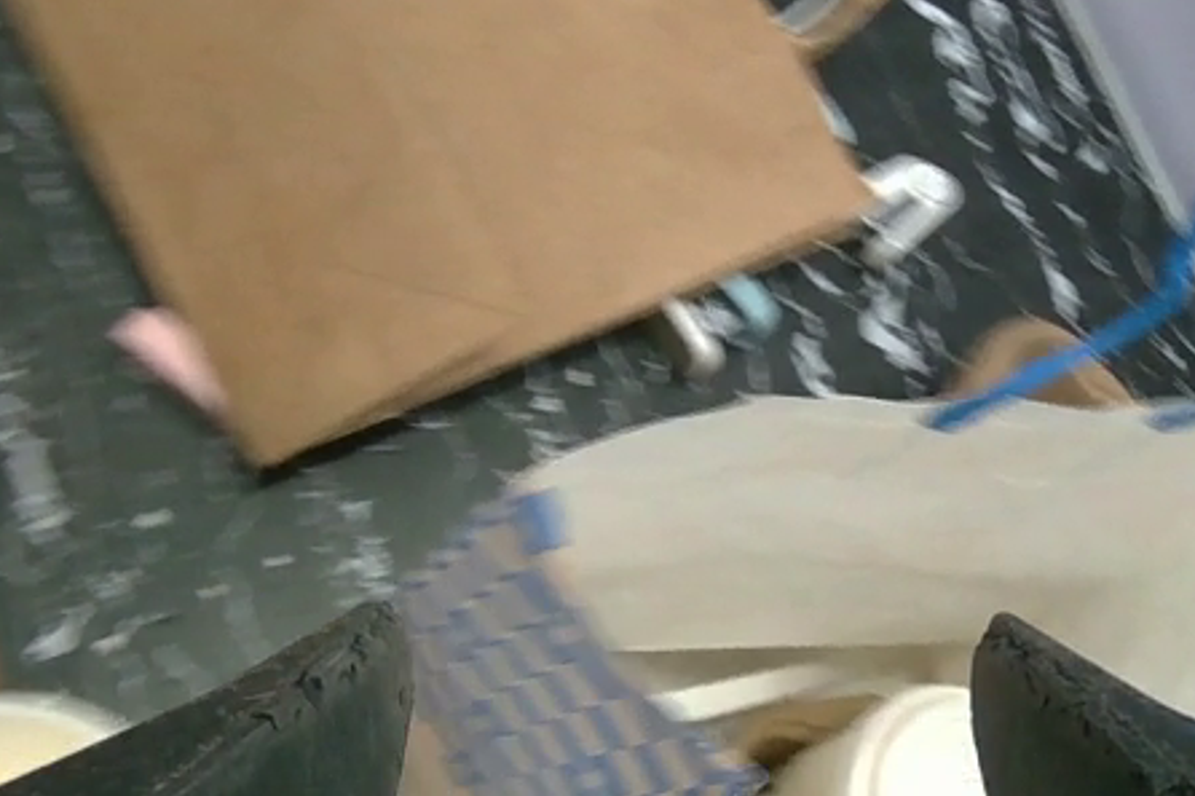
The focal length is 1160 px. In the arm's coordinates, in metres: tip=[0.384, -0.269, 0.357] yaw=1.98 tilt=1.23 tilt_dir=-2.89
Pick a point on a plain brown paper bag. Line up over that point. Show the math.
Plain brown paper bag: at (430, 81)
Spot straight below the gripper: (343, 794)
Offset right in the image ≈ 0.004 m
Offset up in the image ≈ 0.297 m
Image right, in the arm's axes = (cos(yaw), sin(yaw)) = (cos(1.98), sin(1.98)) = (-0.398, 0.917)
Image up, in the arm's axes = (-sin(yaw), cos(yaw)) = (-0.917, -0.398)
Move = offset right * image right + offset up * image up = 0.004 * (-0.398, 0.917) + 0.297 * (-0.917, -0.398) = (-0.274, -0.115) m
New position = tip + move = (0.384, -0.269) + (-0.274, -0.115) = (0.110, -0.384) m
Length of the move = sqrt((-0.274)^2 + (-0.115)^2) = 0.297 m
Lined up before moving (within 0.02 m)? 0.297 >= 0.02, so no
